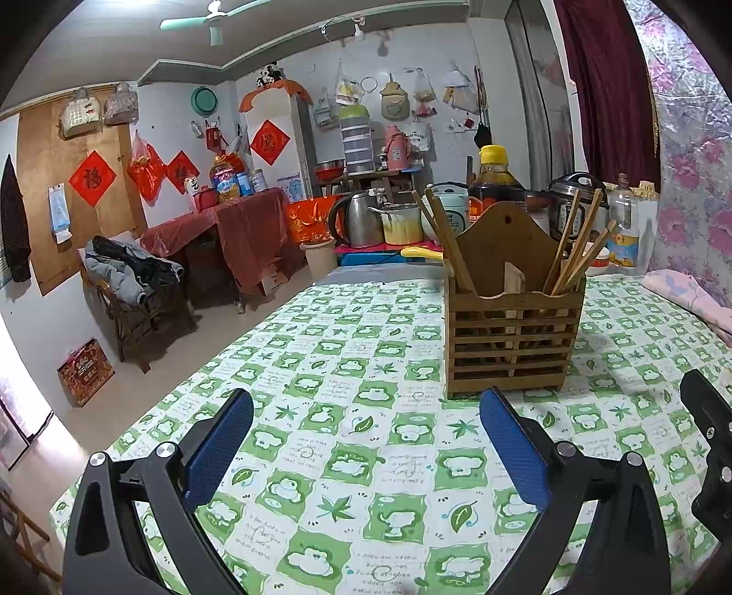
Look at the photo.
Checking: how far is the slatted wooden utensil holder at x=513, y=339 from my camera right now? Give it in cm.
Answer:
About 24.6 cm
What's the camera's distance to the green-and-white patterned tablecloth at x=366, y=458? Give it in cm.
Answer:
About 22.3 cm
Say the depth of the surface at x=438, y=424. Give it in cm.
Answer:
About 25.0 cm
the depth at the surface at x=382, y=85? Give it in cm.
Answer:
About 187.7 cm
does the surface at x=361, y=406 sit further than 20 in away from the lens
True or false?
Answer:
False
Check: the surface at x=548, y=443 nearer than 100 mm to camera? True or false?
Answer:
True
